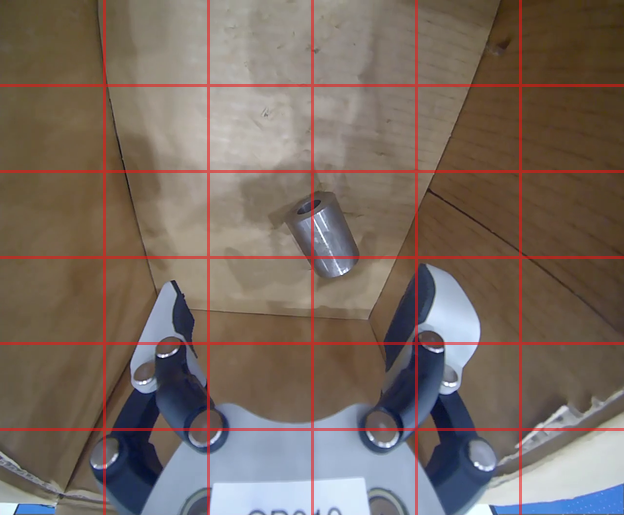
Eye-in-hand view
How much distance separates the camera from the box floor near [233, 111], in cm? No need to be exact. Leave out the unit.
14
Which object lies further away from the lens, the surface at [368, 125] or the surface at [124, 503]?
surface at [368, 125]
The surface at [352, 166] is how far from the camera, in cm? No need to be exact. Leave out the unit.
17
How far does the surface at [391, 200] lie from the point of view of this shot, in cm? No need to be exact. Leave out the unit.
19
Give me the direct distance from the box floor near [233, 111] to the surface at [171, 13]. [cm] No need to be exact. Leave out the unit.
6
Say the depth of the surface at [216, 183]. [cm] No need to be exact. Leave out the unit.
17
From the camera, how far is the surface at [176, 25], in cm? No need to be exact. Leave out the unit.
12
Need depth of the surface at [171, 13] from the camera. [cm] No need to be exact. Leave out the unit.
12
